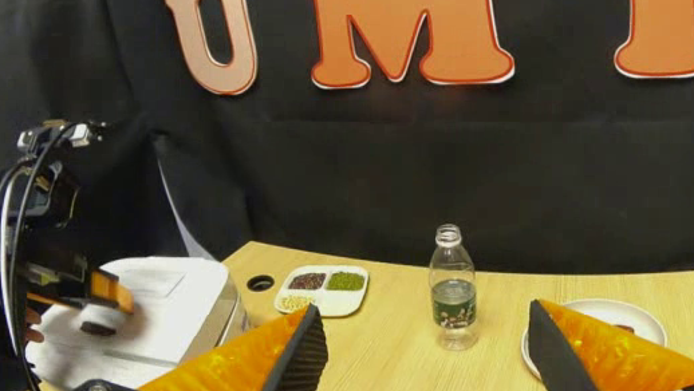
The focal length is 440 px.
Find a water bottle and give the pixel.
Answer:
(453, 291)

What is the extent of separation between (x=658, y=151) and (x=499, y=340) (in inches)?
16.75

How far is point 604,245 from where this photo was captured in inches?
26.80

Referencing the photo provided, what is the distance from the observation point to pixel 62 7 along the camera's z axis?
0.775 m

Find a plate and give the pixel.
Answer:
(615,315)

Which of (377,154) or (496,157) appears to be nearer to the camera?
(496,157)

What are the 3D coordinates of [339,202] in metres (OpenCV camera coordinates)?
(-0.016, 0.018, 0.909)

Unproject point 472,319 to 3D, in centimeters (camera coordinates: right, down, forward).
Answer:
(16.7, 20.3, 56.7)

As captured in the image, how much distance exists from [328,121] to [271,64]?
17.5 cm

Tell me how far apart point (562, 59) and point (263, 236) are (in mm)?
826

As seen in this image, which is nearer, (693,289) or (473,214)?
(693,289)

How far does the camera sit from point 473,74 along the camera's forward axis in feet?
2.106

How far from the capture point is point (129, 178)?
3.526 feet

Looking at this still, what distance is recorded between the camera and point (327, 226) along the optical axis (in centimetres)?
96.0

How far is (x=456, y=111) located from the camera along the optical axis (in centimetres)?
69.2

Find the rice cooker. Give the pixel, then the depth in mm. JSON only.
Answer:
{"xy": [158, 305], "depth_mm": 542}

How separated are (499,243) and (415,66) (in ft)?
1.327

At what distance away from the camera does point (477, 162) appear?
72.1 cm

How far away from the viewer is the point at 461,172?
0.744 metres

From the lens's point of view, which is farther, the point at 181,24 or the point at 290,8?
the point at 181,24
